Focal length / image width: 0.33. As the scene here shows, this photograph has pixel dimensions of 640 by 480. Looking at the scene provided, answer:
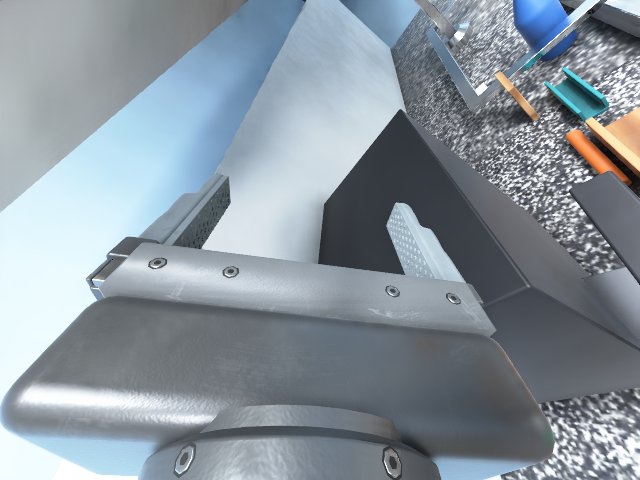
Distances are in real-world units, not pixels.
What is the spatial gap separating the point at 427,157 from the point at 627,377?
0.32m

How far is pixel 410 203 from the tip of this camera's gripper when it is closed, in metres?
0.11

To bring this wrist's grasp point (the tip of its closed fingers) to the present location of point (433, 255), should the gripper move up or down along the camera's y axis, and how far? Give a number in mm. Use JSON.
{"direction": "down", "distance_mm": 33}

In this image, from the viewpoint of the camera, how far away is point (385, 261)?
22.6 centimetres

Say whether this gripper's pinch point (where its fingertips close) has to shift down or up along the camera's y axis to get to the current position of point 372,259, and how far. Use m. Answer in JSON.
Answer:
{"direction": "down", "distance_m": 0.046}

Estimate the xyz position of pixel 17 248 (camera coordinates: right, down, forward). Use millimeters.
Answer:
(-363, 10, 282)

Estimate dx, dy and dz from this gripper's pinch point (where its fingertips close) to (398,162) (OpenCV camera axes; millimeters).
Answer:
(95, -63, 109)

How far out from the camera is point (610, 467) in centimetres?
28.5

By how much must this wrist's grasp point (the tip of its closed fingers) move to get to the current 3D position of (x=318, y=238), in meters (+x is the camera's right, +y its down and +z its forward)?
(0.002, 0.023, 0.219)

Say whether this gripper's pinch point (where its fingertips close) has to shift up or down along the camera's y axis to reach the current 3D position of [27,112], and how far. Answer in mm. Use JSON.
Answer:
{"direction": "up", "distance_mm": 76}

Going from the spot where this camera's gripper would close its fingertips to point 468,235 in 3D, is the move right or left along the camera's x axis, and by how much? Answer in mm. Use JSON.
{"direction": "right", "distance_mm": 108}

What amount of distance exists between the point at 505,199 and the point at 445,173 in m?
0.23

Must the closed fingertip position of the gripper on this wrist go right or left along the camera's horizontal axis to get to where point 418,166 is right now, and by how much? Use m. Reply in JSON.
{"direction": "right", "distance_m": 0.104}

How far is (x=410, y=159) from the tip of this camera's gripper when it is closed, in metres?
0.15

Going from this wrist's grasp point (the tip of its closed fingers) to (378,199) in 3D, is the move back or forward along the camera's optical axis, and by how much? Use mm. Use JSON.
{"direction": "forward", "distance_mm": 116}

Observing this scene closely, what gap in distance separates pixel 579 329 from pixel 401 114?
0.907ft

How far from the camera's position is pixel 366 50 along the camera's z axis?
3.659 ft

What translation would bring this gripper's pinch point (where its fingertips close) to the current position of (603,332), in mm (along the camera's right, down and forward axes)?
(204, 91, 3)

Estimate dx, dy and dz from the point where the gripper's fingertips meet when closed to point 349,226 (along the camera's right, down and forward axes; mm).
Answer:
(44, 8, 152)

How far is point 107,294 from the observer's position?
6.1 centimetres
